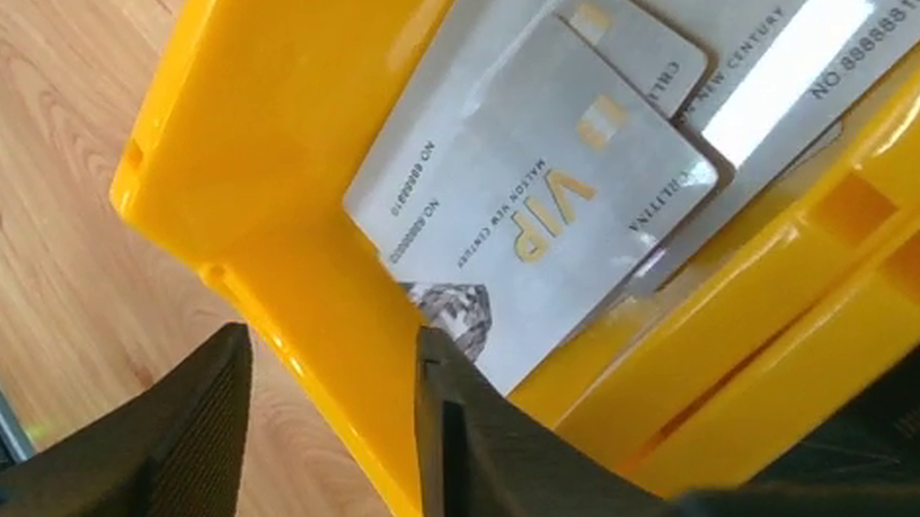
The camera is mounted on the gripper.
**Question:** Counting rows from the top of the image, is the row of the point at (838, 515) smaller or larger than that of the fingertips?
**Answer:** Larger

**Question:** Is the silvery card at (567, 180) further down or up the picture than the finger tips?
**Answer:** Up

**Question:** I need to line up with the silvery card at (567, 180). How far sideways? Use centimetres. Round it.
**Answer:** Right by 5 centimetres

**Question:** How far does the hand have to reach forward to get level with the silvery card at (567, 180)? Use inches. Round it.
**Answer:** 2 inches

